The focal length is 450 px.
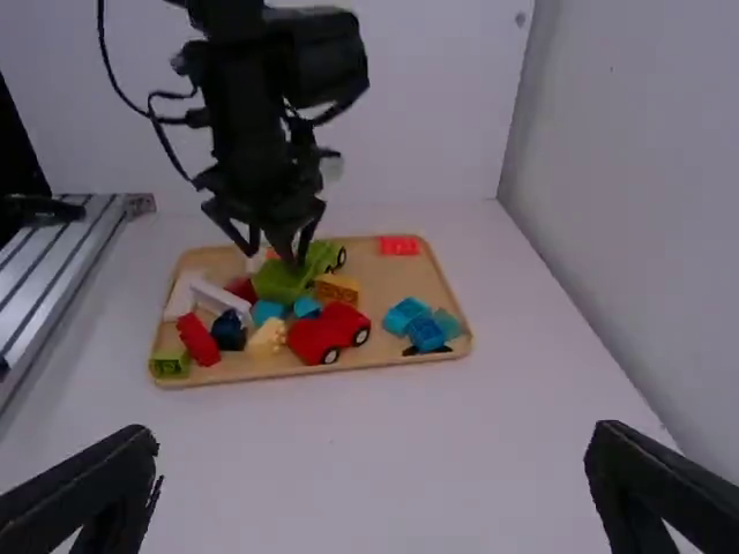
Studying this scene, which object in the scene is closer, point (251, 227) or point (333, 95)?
point (333, 95)

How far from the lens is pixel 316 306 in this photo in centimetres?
55.3

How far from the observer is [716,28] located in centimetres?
41.7

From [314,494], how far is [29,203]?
2.070 feet

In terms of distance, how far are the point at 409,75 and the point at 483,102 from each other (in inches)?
5.40

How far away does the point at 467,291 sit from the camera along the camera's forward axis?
64.4 centimetres

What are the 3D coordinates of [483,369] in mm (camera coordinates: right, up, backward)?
(130, -102, -526)

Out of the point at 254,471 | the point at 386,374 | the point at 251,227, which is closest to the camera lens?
the point at 254,471

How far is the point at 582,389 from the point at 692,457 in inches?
4.80

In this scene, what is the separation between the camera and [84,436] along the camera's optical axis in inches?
17.31

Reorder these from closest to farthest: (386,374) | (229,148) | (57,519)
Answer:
(57,519) → (229,148) → (386,374)

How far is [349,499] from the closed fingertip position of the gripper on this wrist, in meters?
0.345

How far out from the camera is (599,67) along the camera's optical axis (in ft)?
1.909

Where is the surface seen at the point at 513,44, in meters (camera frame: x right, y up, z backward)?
(0.225, 0.377, -0.712)

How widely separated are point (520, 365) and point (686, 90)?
1.098 feet

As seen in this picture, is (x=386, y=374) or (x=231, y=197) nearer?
(x=231, y=197)

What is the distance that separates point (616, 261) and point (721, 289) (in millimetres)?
151

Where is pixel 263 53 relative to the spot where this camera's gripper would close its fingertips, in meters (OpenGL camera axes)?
(-0.079, 0.202, -0.234)

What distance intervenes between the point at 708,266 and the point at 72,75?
84.5 centimetres

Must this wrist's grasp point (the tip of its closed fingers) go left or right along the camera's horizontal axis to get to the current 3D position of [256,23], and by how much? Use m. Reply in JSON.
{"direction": "left", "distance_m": 0.078}

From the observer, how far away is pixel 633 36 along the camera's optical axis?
0.519 metres

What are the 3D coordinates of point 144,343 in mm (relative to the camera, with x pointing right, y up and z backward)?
(-272, -73, -543)

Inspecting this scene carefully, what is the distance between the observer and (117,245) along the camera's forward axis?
0.709 metres

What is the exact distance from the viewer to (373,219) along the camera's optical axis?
0.796 metres

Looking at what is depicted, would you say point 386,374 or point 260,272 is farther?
point 260,272

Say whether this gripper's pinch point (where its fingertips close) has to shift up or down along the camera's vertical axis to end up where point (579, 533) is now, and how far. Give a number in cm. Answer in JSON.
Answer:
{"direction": "down", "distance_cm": 17.9}

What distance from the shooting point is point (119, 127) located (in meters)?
0.704
